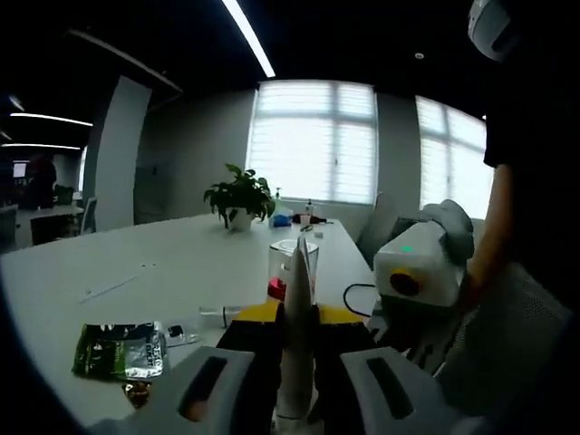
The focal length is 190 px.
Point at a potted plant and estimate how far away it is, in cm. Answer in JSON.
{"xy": [242, 199], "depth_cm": 94.1}
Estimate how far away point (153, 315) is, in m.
0.227
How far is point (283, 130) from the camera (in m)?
2.479
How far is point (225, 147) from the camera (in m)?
2.549
